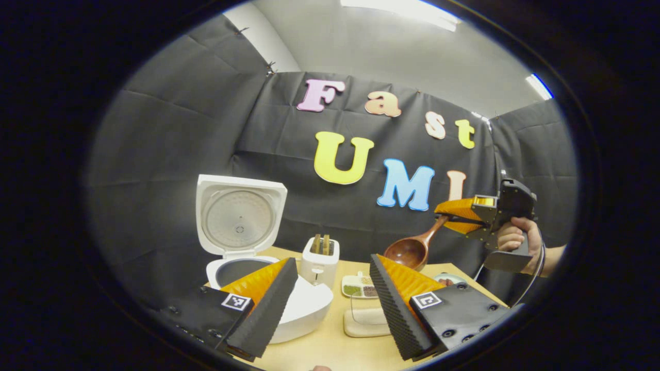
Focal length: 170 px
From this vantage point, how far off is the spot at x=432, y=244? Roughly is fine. 85 cm
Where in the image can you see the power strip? Not in frame
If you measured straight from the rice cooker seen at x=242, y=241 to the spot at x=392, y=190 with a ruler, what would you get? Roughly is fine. 86 cm
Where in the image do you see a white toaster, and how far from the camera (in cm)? x=320, y=263, 52 cm
